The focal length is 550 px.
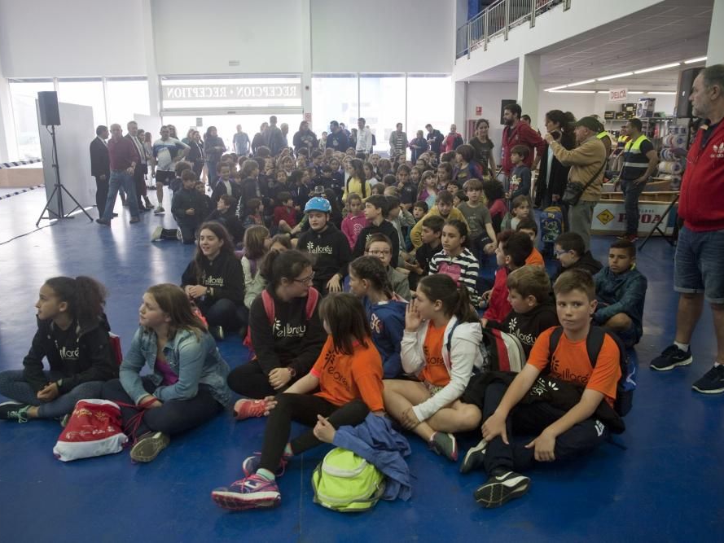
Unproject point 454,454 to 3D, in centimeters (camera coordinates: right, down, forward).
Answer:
(45, 88, 264)

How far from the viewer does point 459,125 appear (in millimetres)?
19181

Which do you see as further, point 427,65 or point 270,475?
point 427,65

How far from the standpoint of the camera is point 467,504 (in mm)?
2359

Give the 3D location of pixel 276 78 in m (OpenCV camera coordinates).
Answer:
(-2.80, -6.32, 17.91)

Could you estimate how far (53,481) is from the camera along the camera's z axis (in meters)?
2.54

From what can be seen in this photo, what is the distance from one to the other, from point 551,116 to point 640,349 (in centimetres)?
274

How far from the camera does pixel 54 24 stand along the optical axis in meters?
17.3

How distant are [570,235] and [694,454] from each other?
187 centimetres

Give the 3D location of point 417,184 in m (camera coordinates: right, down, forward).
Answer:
(0.87, -1.38, 8.68)

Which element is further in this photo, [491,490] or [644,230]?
[644,230]

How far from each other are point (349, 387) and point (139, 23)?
18176mm

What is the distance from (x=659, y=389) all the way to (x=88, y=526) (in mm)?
3166

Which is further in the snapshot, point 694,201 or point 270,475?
point 694,201

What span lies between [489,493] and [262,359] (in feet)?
4.73

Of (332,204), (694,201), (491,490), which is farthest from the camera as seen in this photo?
(332,204)

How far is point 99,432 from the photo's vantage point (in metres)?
2.73

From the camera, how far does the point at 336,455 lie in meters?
2.41

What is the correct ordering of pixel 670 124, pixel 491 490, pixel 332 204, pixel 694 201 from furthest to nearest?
1. pixel 670 124
2. pixel 332 204
3. pixel 694 201
4. pixel 491 490

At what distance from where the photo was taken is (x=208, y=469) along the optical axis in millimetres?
2634

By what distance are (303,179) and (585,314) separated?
6.36 m

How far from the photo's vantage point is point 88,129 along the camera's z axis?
1159cm

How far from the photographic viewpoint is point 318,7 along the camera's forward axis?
1759 cm
